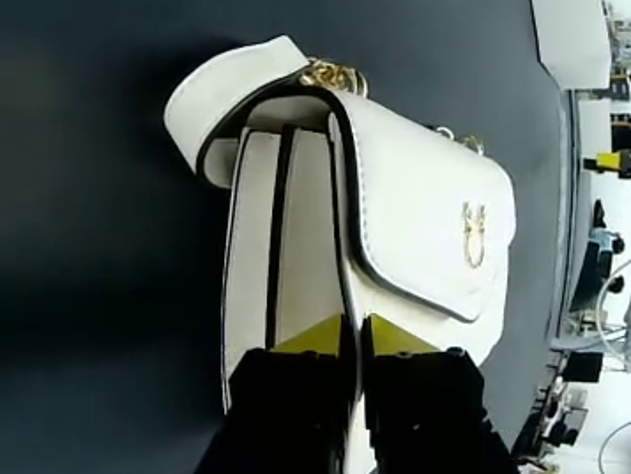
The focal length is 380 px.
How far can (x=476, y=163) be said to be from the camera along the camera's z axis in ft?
0.534

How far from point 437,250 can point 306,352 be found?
0.069 m

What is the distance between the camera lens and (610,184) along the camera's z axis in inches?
148.96

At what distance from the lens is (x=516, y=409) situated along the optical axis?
68.7 cm

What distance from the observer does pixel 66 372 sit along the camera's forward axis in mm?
104

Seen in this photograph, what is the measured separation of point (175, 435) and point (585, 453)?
5.978 m

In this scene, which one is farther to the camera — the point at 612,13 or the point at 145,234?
the point at 612,13

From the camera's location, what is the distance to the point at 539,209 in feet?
1.962

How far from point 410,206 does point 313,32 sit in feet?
0.341

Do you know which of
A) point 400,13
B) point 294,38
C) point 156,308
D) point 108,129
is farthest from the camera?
point 400,13

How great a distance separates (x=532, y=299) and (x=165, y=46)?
72.1cm

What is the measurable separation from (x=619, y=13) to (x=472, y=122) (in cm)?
592.5

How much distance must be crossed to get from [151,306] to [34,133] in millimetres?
73

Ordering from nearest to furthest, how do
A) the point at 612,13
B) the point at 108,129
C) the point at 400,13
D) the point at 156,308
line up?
the point at 108,129 < the point at 156,308 < the point at 400,13 < the point at 612,13

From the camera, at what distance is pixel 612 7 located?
3.327m

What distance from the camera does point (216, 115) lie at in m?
0.115

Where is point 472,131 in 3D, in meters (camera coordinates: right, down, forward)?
(0.149, -0.098, 0.323)

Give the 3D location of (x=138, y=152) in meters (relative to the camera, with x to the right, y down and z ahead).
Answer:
(-0.062, -0.027, 0.117)

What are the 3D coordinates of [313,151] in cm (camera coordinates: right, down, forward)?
(-0.1, -2.8, 12.2)

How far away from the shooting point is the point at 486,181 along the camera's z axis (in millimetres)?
165

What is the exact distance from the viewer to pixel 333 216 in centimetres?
11.8

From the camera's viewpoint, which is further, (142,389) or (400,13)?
(400,13)
